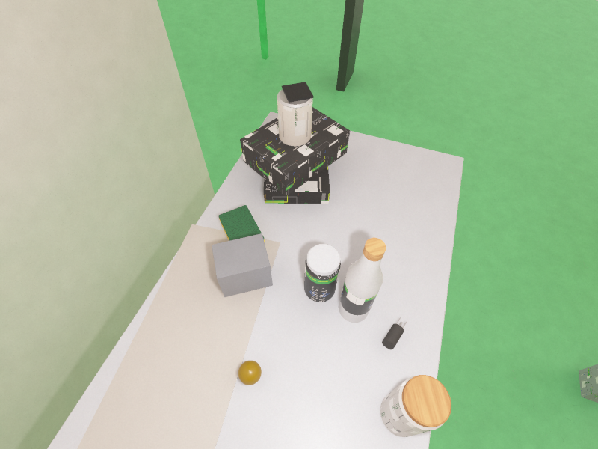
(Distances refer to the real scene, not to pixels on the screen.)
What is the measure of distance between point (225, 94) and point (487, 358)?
2197 mm

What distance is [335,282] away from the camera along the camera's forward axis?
632 millimetres

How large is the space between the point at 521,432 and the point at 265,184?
130.3 centimetres

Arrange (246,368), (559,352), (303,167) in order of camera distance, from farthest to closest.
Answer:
1. (559,352)
2. (303,167)
3. (246,368)

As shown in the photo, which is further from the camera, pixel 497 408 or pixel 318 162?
pixel 497 408

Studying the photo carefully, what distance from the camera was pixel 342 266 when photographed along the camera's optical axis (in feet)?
2.404

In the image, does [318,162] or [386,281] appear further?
[318,162]

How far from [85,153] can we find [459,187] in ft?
3.015

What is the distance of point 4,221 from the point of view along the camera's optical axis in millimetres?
685

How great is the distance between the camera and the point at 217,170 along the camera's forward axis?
1.992 m

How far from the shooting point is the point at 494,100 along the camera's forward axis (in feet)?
7.863

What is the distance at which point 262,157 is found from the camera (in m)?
0.756

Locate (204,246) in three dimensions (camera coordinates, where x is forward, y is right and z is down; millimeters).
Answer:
(757, -209, 49)

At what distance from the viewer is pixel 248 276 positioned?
645mm

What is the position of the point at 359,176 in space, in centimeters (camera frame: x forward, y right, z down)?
(88.4, 15.7, -12.4)

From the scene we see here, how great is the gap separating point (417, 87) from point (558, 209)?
1236mm

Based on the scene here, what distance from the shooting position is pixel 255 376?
0.573m

